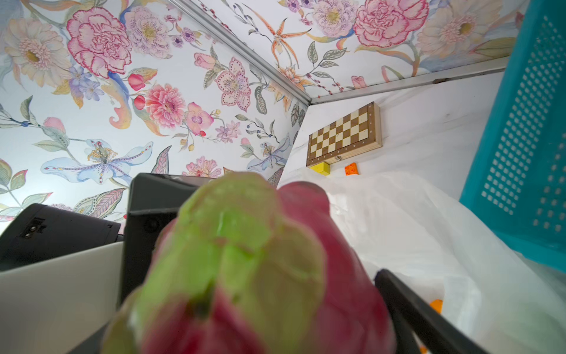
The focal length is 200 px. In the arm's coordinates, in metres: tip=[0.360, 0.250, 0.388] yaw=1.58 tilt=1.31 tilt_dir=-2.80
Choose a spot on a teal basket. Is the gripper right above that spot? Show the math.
Teal basket: at (508, 188)
Spot straight below the gripper: (481, 318)
Error right in the picture ≈ 0.108 m
Error up in the picture ≈ 0.129 m
Picture right, in the arm's axes = (cos(yaw), sin(yaw)) = (cos(1.58), sin(1.58)) = (-0.009, 1.000)
Picture up, in the arm's axes = (-sin(yaw), cos(yaw)) = (-1.000, -0.009)
Move = error right * picture right + error up * picture up = 0.108 * (-0.009, 1.000) + 0.129 * (-1.000, -0.009) = (-0.130, 0.107) m
New position = tip + move = (0.360, 0.250) + (-0.130, 0.107) = (0.230, 0.357) m
Length of the move = sqrt((-0.130)^2 + 0.107^2) = 0.168 m
Lined up (within 0.02 m)? 0.168 >= 0.02, so no
